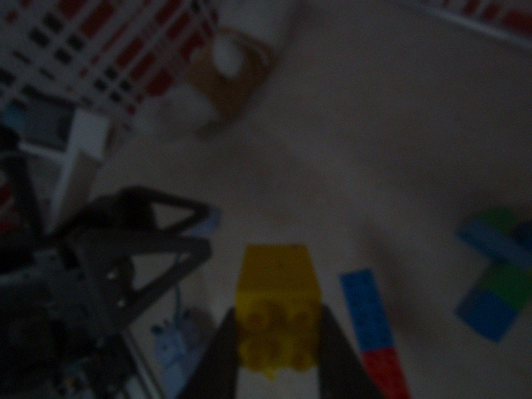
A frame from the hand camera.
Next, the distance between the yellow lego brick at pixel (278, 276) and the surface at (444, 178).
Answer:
Approx. 33.0 cm.
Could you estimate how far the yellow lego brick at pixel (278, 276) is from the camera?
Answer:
Approx. 8.9 cm.
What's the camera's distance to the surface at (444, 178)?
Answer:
Approx. 30.5 cm.
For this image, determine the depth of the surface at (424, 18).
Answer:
Approx. 37.2 cm.
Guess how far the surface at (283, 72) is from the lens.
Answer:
Approx. 42.0 cm.
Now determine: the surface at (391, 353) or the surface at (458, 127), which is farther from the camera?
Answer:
The surface at (458, 127).
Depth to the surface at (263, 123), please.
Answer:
Approx. 40.3 cm.
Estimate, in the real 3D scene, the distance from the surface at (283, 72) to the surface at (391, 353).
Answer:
Approx. 42.5 cm.
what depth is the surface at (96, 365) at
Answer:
Approx. 34.9 cm.
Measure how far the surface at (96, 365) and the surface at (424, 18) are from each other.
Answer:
Approx. 74.7 cm.
